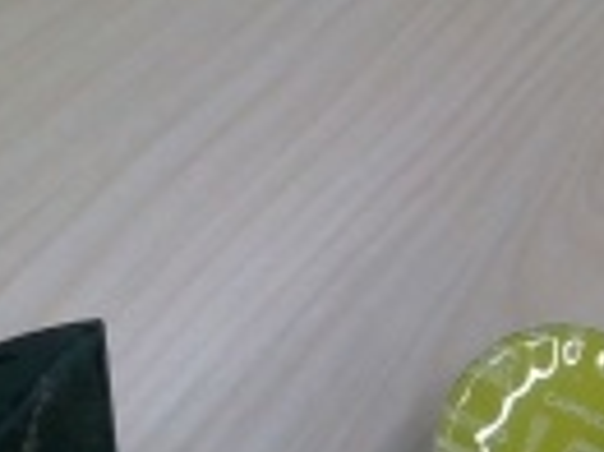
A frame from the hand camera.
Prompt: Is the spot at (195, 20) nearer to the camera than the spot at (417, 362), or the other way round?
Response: The spot at (417, 362)

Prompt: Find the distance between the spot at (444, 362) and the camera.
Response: 24.6 cm

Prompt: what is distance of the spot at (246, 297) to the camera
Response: 26.0 cm

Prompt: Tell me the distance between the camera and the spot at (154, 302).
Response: 26.0 cm

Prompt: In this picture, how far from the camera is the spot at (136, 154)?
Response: 28.9 cm

